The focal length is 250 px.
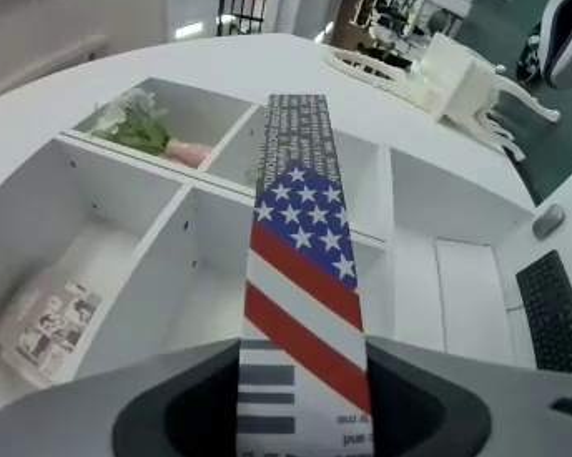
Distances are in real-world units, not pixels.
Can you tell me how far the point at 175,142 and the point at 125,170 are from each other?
15.2 centimetres

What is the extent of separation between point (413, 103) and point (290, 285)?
1796mm

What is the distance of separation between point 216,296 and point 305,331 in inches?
17.85

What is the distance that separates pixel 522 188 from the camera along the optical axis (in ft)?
3.77

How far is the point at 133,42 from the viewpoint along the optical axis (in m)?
3.61

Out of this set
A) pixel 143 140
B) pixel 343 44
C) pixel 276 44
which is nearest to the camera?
pixel 143 140

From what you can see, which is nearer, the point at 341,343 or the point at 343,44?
the point at 341,343

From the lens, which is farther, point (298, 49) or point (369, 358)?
point (298, 49)

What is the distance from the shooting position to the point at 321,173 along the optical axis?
4.52 inches

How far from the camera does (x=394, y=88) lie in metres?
1.44

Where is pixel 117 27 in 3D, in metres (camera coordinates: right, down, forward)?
(-3.072, -3.570, 3.237)

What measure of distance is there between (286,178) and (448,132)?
5.388 ft

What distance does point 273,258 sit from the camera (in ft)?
0.32

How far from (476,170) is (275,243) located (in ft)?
4.71

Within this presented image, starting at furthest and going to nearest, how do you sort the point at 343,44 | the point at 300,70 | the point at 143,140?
the point at 343,44, the point at 300,70, the point at 143,140

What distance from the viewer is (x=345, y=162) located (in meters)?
0.58

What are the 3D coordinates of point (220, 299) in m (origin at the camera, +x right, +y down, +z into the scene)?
(-0.134, 0.147, 0.496)

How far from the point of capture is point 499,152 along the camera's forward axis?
4.542ft

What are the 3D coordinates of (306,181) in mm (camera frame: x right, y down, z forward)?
(9, -21, 113)

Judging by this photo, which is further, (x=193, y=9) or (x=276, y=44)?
(x=193, y=9)

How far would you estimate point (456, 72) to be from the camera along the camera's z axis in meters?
1.17

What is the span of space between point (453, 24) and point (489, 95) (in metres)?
2.90

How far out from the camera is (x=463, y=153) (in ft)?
3.83
